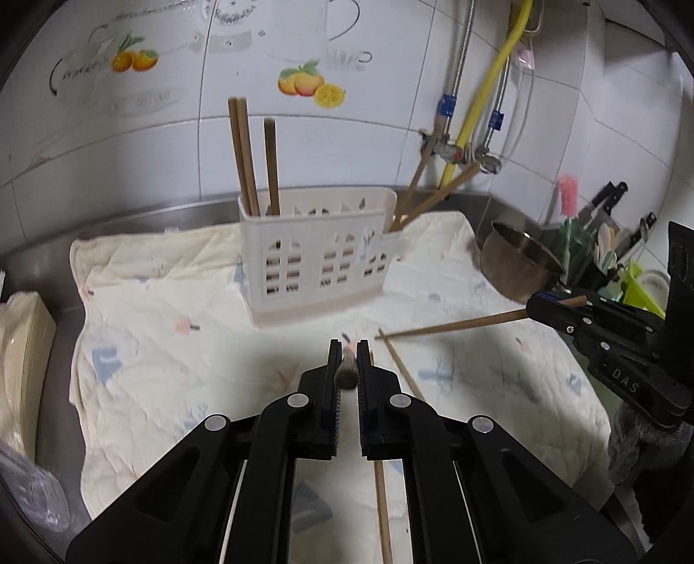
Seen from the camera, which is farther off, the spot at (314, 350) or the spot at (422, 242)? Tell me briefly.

The spot at (422, 242), I'd say.

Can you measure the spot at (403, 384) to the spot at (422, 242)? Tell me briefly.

Somewhere around 31.5 cm.

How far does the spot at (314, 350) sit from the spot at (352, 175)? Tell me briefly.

Around 28.2 cm, point to point.

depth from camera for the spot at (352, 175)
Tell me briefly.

41.6 cm from the camera.

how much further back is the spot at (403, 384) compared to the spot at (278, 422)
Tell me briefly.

21.4 cm behind.

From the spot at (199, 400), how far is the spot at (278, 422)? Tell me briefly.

~21.5 cm

